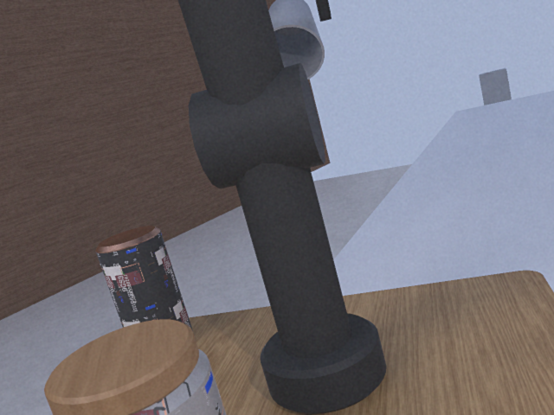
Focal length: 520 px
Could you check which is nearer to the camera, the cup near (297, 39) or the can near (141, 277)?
The can sits closer.
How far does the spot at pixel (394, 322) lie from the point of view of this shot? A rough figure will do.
It's roughly 47 centimetres from the lens.
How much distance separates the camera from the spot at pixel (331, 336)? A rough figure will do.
Approximately 37 centimetres.
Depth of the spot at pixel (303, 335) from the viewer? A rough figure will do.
It's 37 centimetres away.
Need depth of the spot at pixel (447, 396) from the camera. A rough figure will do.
It's roughly 35 centimetres from the lens.
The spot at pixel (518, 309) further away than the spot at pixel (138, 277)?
No.
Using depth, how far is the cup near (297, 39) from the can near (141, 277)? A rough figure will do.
Straight line: 41 centimetres.
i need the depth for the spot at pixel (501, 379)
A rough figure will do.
Close to 35 centimetres.
